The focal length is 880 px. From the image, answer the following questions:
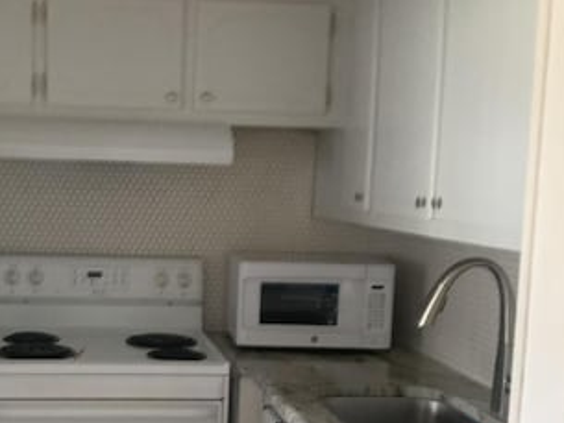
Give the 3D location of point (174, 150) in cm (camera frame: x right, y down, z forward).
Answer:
(-35, -20, 290)

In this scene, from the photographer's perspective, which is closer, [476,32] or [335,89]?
[476,32]

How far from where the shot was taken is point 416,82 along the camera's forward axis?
2.43 metres

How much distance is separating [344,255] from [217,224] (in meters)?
0.50

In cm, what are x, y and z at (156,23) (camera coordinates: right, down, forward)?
(-42, -62, 293)

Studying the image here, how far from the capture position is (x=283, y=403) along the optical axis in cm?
235

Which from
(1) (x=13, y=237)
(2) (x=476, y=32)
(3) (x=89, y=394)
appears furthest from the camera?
(1) (x=13, y=237)

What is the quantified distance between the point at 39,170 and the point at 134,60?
0.60 meters

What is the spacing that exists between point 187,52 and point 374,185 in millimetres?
774

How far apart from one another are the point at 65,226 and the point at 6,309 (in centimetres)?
38

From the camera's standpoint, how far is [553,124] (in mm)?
944

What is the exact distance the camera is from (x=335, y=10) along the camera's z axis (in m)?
3.05

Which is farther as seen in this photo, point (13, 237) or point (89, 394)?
point (13, 237)

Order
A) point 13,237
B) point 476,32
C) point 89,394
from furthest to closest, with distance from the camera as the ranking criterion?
point 13,237 > point 89,394 > point 476,32

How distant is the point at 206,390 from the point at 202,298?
62 centimetres

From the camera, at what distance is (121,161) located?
3.07 m

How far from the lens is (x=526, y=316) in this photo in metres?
0.98

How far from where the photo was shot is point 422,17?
7.90 ft

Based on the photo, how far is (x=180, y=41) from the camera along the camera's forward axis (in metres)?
2.95

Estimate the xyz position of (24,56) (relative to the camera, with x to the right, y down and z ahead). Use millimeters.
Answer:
(-834, -506, 2832)

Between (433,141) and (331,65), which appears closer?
(433,141)

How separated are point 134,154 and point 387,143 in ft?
2.69

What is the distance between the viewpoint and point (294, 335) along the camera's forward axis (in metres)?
3.05
